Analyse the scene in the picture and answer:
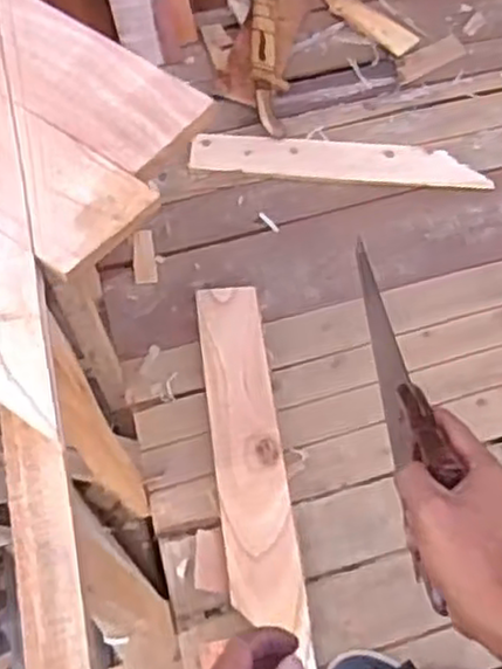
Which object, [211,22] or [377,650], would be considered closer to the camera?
[377,650]

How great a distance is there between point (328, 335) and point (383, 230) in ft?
0.896

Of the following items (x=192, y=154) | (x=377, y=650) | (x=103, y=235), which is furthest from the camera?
(x=192, y=154)

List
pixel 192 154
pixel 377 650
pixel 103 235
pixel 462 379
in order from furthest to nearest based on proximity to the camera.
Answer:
pixel 192 154
pixel 462 379
pixel 377 650
pixel 103 235

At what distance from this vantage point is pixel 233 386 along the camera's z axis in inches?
58.00

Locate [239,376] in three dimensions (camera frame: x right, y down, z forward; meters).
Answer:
(-0.019, 0.067, 1.480)

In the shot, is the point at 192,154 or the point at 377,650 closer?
the point at 377,650

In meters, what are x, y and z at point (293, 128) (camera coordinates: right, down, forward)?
(0.092, -0.455, 1.722)

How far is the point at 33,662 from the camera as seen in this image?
653 mm

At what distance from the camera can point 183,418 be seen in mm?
1481

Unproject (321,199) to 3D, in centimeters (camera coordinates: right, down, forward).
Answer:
(14.5, -28.3, 164.5)

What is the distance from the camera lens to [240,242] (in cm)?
161.4

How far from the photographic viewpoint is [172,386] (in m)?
1.491

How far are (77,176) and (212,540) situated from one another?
0.800m

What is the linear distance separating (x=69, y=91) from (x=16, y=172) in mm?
105

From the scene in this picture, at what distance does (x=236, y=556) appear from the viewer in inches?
53.88

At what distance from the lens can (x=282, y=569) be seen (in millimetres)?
1350

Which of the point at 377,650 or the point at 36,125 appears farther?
the point at 377,650

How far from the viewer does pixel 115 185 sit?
2.503 ft

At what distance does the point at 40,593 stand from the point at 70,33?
0.541 m

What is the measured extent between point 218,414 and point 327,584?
326 millimetres

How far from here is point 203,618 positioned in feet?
4.477

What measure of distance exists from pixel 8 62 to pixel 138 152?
175 mm
